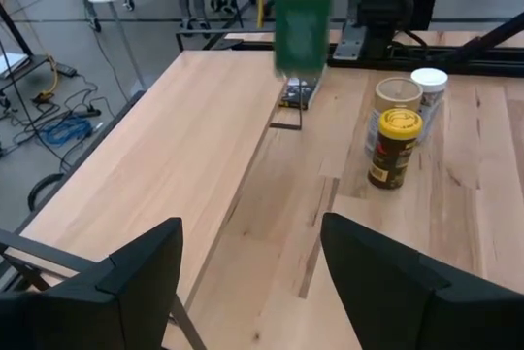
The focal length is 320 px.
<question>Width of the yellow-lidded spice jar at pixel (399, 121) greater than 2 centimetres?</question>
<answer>yes</answer>
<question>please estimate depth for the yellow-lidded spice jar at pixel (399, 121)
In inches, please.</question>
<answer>around 14.9 inches</answer>
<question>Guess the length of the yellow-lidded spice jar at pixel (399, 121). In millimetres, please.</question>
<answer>around 112 millimetres</answer>
